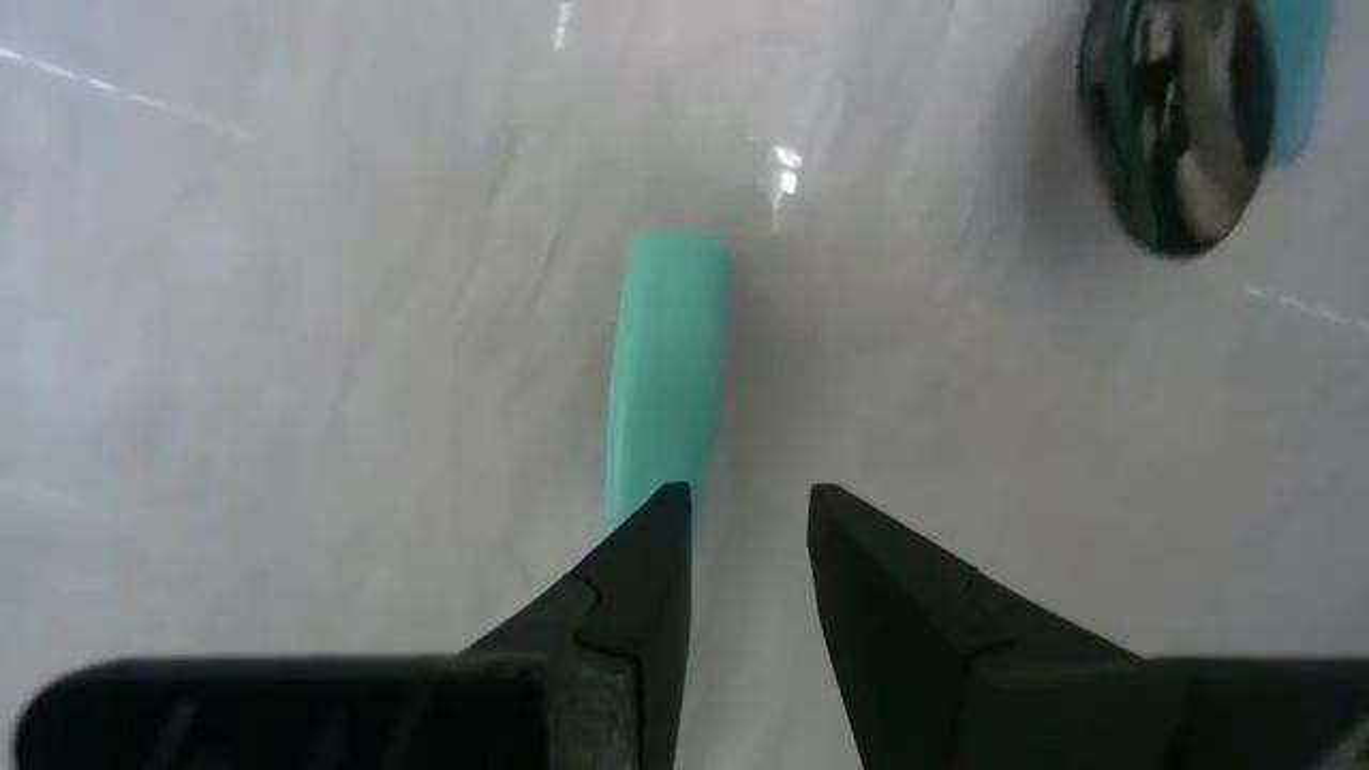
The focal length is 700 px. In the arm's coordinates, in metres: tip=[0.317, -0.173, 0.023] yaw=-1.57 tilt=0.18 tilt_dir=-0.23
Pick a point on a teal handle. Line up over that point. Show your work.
Teal handle: at (668, 358)
Spot straight below the gripper: (736, 464)
Offset right in the picture ≈ -0.014 m
Offset up in the picture ≈ 0.023 m
Picture right, in the arm's axes = (cos(yaw), sin(yaw)) = (cos(-1.57), sin(-1.57)) = (0.001, -1.000)
Picture up, in the arm's axes = (-sin(yaw), cos(yaw)) = (1.000, 0.001)
Move = offset right × picture right + offset up × picture up = -0.014 × (0.001, -1.000) + 0.023 × (1.000, 0.001) = (0.023, 0.014) m
Goal = tip + move = (0.317, -0.173) + (0.023, 0.014) = (0.340, -0.159) m
Distance to move = √(0.023² + 0.014²) = 0.027 m
Lined up already (within 0.02 m)? 0.027 ≥ 0.02, so no
